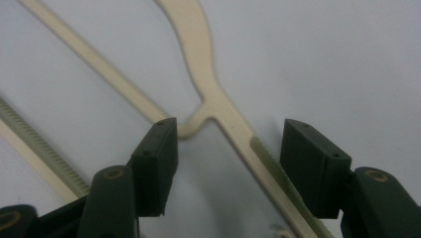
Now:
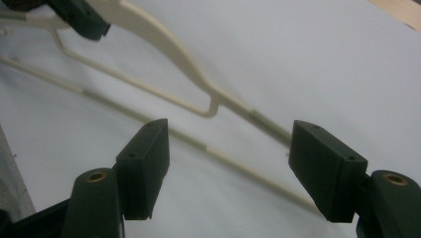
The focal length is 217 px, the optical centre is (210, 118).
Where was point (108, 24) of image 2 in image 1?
moved
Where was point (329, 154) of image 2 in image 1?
on the gripper
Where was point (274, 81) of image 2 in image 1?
[251, 64]
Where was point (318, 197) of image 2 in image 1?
on the gripper
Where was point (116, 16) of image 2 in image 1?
moved
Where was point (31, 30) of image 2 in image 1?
out of view
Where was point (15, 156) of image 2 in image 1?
out of view
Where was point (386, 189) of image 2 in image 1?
on the gripper
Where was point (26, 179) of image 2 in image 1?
out of view
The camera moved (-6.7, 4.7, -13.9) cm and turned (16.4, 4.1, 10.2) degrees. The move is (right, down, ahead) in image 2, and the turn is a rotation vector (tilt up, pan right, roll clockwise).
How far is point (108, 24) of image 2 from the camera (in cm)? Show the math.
Match in image 1: it moved, so can't triangulate
Depth ≈ 14.5 cm
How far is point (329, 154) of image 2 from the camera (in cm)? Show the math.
Match in image 1: it moves with the camera, so can't triangulate
Depth ≈ 7.5 cm
